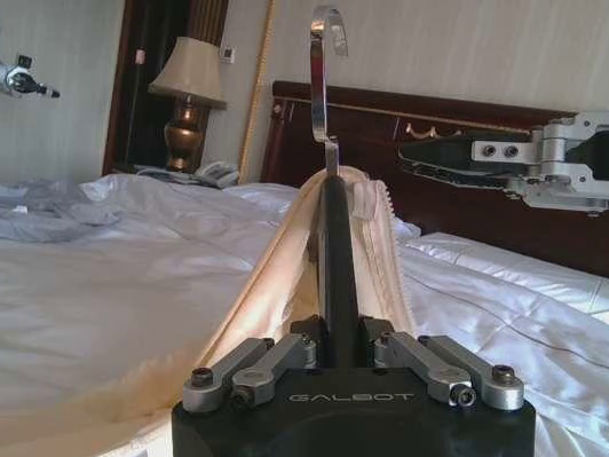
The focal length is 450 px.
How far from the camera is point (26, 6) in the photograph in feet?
9.588

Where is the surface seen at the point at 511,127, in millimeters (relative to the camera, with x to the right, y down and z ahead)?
(765, -373, 1645)

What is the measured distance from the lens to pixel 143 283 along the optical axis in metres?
0.778

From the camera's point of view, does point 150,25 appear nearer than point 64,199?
No

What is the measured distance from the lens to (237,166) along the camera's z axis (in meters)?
2.617

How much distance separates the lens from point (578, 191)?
0.201m

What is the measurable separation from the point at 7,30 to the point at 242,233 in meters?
2.793

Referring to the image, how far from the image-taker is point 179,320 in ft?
2.189

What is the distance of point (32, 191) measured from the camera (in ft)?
3.599

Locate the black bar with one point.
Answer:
(340, 255)

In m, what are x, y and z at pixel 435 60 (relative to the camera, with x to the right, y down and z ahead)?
(0.554, -0.712, 1.885)

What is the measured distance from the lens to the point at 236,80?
8.616ft

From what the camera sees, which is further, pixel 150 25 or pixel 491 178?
pixel 150 25

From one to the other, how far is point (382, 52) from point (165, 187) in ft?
3.898

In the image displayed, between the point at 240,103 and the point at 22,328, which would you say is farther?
the point at 240,103

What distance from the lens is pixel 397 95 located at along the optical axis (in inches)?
75.71

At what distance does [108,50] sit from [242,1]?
4.425 ft

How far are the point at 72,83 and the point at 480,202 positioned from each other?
2.952 metres
